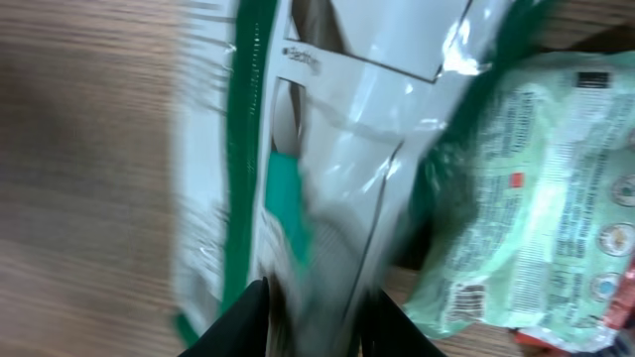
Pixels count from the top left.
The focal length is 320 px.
I'm curious how wide the barcode seen at (466, 311) is. A rough figure will do. Reply in plain English.
Side to side, the width of the barcode seen at (466, 311) is about 12 mm.
What depth does the camera see the barcode seen at (466, 311) at? A rough figure will do. Reply in plain English.
Measured from the camera, the barcode seen at (466, 311) is 129 mm away.
please estimate depth for the packet seen at (528, 261)
A rough figure will do. Reply in plain English.
The packet seen at (528, 261) is at a depth of 122 mm.
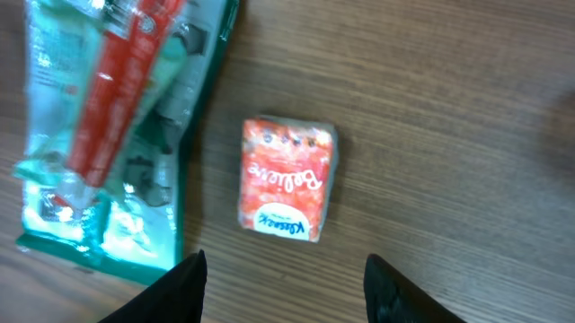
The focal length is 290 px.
I'm curious how wide the packet seen at (290, 146) is. A rough figure will do. Reply in plain English.
Side to side, the width of the packet seen at (290, 146) is about 56 mm.
What depth does the camera see the packet seen at (290, 146) at? A rough figure will do. Reply in plain English.
Measured from the camera, the packet seen at (290, 146) is 167 mm away.
